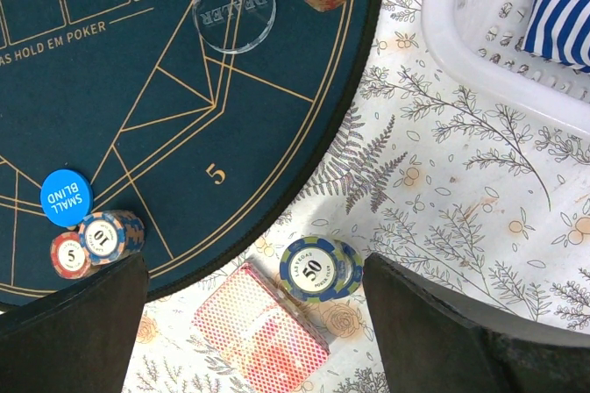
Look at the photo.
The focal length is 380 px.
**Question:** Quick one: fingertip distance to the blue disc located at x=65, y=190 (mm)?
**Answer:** About 245 mm.

